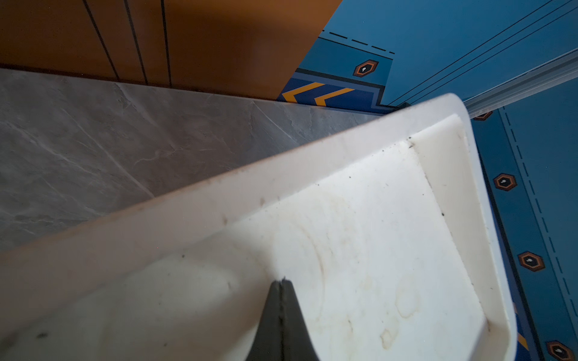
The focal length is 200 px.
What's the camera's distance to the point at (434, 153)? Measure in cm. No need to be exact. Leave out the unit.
16
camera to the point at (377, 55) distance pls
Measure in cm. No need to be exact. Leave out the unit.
36
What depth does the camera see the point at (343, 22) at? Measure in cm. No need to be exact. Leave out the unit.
28
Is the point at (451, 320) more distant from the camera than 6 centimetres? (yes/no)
yes
